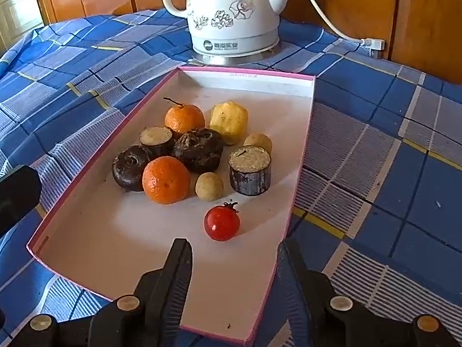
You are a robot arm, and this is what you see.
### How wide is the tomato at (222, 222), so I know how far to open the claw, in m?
The tomato at (222, 222): about 0.027 m.

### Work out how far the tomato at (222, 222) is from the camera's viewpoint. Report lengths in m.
Around 0.209 m.

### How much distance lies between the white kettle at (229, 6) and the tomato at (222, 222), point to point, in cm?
Around 32.5 cm.

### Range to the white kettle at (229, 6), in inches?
Estimated at 15.2 in.

